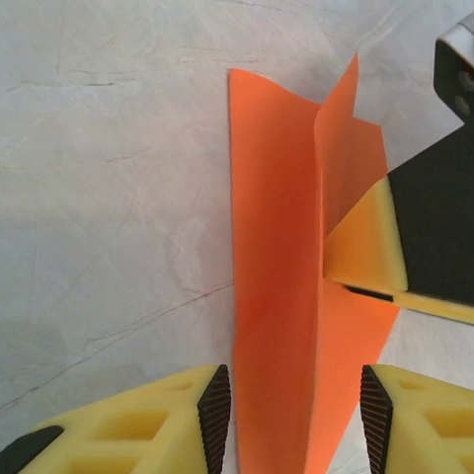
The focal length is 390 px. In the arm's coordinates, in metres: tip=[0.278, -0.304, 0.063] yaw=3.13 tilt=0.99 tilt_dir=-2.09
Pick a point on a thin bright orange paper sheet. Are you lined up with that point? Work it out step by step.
Thin bright orange paper sheet: pixel (304, 158)
Going straight down, the gripper lands at: (212, 385)
Offset right in the picture ≈ 0.036 m
Offset up in the picture ≈ 0.096 m
Picture right, in the arm's axes = (cos(yaw), sin(yaw)) = (cos(3.13), sin(3.13)) = (-1.000, 0.012)
Picture up, in the arm's axes = (-sin(yaw), cos(yaw)) = (-0.012, -1.000)
Move = offset right × picture right + offset up × picture up = 0.036 × (-1.000, 0.012) + 0.096 × (-0.012, -1.000) = (-0.037, -0.096) m
Target = tip + move = (0.278, -0.304) + (-0.037, -0.096) = (0.241, -0.400) m
Length of the move = √((-0.037)² + (-0.096)²) = 0.103 m
Lined up (within 0.02 m)? 0.103 ≥ 0.02, so no
